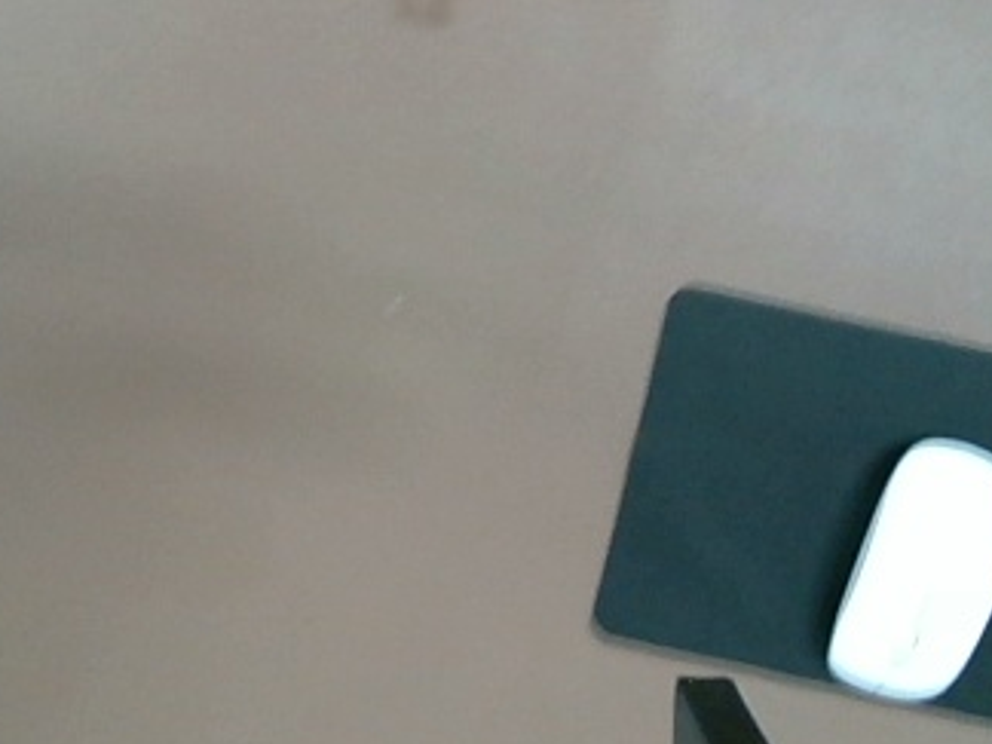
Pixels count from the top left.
Distance from the fingertips to the white mouse: 421 mm.
